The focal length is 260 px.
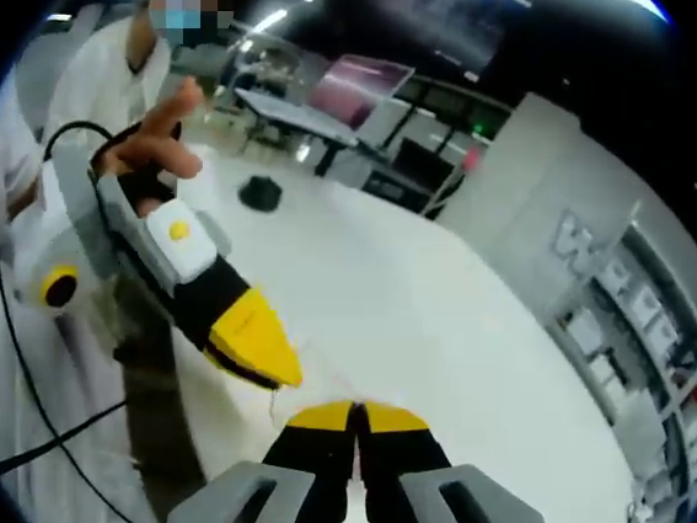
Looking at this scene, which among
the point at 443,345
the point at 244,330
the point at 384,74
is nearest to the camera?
the point at 244,330

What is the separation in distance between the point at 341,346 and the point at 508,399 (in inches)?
9.89

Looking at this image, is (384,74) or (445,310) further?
(384,74)

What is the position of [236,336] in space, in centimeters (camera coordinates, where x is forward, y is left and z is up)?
(8.3, 4.0, -2.6)

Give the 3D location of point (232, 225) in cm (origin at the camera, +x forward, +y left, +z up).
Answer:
(26.1, 12.6, 4.0)

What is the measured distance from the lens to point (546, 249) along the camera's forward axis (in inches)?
61.99

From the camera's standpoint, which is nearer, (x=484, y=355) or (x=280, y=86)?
(x=484, y=355)

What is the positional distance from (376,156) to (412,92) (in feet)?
6.109

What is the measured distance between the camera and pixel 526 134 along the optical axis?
5.333ft

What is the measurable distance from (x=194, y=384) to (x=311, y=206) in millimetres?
342

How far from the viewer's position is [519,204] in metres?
1.725

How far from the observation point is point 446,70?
2.438 meters

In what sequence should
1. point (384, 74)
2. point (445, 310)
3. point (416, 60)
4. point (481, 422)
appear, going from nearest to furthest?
1. point (481, 422)
2. point (445, 310)
3. point (384, 74)
4. point (416, 60)

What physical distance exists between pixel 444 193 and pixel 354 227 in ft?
6.702

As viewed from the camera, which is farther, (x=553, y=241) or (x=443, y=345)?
(x=553, y=241)

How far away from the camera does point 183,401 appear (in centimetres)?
10.4

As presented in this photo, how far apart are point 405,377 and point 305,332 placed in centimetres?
9.7

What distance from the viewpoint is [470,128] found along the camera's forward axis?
2.403 metres

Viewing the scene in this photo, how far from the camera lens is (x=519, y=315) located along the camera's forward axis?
642 mm

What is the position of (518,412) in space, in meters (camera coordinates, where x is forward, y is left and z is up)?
(0.244, -0.227, -0.196)

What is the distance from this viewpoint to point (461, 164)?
6.797 ft

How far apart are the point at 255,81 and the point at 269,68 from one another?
298 mm

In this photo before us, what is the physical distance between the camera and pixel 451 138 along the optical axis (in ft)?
8.435
